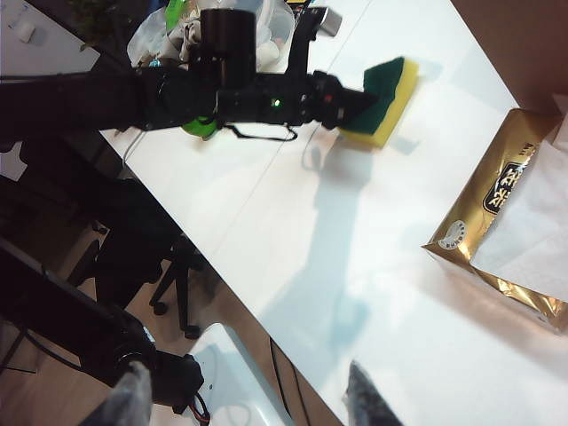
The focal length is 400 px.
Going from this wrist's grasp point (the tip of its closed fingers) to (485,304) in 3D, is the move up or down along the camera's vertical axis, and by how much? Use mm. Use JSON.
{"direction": "down", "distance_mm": 37}

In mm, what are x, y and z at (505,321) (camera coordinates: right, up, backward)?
(165, -84, -309)

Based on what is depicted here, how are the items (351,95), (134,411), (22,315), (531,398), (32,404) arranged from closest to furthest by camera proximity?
(134,411)
(531,398)
(22,315)
(351,95)
(32,404)

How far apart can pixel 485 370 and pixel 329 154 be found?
0.323 meters

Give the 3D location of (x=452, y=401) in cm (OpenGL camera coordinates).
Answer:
(12.5, -14.6, -31.2)

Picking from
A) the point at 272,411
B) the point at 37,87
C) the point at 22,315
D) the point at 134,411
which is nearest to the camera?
the point at 134,411

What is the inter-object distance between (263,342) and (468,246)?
4.633 ft

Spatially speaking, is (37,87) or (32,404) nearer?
(37,87)

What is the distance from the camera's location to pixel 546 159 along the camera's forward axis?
0.274 metres

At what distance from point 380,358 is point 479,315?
0.315 ft

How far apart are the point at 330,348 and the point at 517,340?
174 millimetres

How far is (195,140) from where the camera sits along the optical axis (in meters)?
0.894

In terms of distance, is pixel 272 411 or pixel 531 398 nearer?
pixel 531 398

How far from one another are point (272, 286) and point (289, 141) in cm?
23.5

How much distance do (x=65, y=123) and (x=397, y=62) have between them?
36.3 cm

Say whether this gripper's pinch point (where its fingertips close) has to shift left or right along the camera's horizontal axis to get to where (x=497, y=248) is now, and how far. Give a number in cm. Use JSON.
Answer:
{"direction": "right", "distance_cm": 15.0}

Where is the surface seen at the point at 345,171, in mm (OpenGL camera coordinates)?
(71, 50, -507)

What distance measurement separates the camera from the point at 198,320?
1.974 metres

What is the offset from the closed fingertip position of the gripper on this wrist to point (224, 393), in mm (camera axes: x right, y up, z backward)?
(-69, -182, -393)

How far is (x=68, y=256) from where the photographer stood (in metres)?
3.645

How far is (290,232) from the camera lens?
20.94 inches

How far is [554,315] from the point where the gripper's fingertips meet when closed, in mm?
234

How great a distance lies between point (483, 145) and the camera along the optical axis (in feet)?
1.273

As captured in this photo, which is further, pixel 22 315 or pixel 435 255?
pixel 22 315

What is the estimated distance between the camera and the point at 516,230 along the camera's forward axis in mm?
272

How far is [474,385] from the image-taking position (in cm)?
30.5

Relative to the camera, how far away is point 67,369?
2788mm
